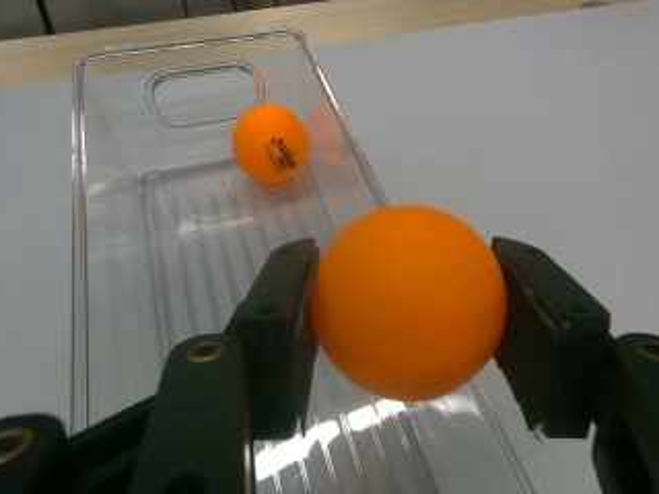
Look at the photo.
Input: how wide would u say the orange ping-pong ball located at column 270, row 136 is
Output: 3.7 cm.
